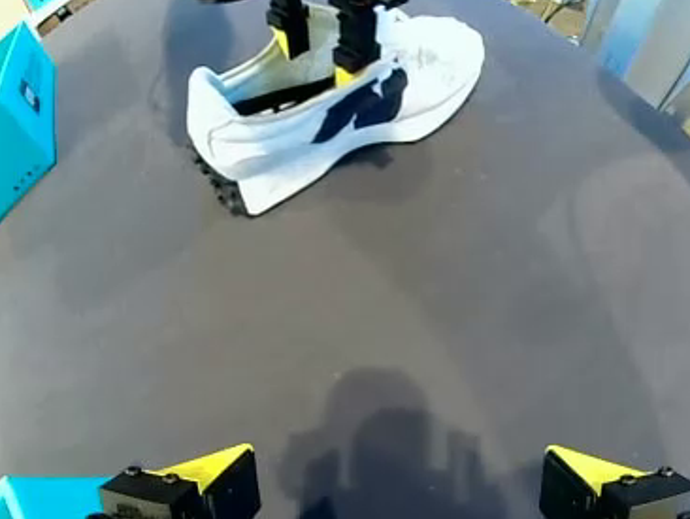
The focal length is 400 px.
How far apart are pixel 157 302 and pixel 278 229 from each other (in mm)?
120

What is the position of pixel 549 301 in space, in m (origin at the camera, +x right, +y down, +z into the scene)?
(0.153, 0.029, 0.271)

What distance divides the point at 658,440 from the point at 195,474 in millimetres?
314

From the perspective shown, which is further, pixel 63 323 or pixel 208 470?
pixel 63 323

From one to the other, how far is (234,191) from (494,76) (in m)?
0.294

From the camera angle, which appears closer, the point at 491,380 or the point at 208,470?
the point at 208,470

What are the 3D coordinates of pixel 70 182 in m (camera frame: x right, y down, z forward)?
(-0.335, -0.101, 0.394)

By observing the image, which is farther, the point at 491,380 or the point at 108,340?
the point at 108,340

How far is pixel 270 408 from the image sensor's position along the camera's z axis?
0.262 meters

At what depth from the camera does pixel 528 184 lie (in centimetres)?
31.7

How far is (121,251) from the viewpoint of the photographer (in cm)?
33.6

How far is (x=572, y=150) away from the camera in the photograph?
33.0 cm

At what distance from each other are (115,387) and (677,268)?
1.643 ft

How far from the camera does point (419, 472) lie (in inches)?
9.11

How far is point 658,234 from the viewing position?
11.13 inches

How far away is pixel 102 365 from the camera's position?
29.1cm

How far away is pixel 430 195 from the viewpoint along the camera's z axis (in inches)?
12.63
